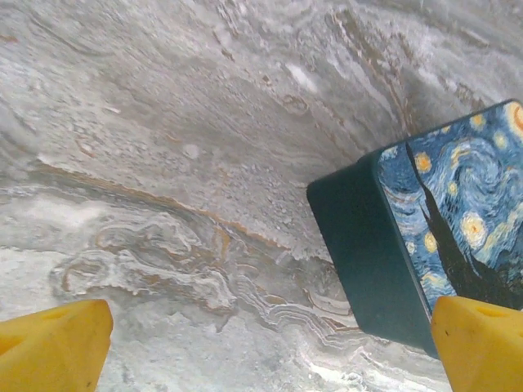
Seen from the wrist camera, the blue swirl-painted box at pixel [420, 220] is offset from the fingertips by 8.6 centimetres to the right.
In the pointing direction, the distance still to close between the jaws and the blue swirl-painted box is 9.0 centimetres.
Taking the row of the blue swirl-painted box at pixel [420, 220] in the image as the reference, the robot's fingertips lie below it.
